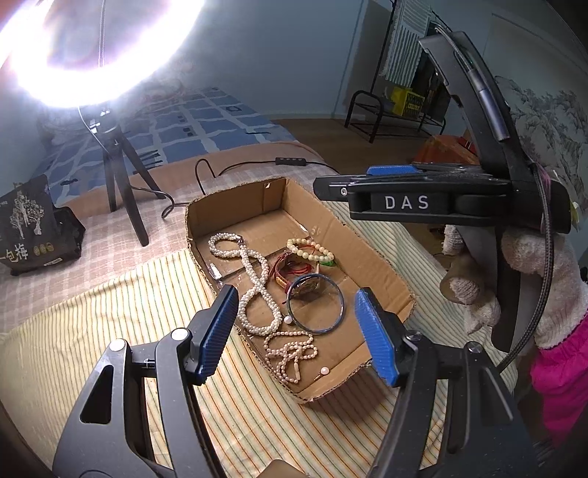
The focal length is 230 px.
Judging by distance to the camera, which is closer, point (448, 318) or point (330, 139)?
point (448, 318)

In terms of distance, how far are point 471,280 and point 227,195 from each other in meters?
0.288

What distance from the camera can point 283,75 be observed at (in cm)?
143.4

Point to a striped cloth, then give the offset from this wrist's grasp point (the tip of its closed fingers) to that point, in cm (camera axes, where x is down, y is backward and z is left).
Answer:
(110,313), offset (6.5, -6.6, 22.8)

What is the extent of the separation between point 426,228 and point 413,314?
85.4 cm

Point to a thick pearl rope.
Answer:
(253, 279)

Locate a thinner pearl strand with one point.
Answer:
[290,349]

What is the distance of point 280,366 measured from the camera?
0.198 m

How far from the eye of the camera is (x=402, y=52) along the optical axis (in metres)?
1.252

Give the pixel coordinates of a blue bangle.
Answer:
(315, 305)

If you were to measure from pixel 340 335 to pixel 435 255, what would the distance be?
0.823 metres

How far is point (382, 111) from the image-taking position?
1.452m

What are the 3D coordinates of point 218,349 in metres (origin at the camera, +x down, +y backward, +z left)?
(0.049, -0.082, 0.032)

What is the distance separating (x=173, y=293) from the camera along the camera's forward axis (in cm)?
24.0

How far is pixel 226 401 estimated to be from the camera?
170 millimetres

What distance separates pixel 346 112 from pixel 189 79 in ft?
4.893

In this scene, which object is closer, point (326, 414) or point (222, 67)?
point (326, 414)

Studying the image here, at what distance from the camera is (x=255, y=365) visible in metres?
0.203

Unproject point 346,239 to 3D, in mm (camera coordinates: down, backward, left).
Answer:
(10, -287, -67)

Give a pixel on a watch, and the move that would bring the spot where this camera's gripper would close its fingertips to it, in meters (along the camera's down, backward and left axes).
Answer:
[307,287], offset (0.030, -0.130, -0.015)

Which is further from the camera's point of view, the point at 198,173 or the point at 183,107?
the point at 183,107

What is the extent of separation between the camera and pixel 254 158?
0.494m
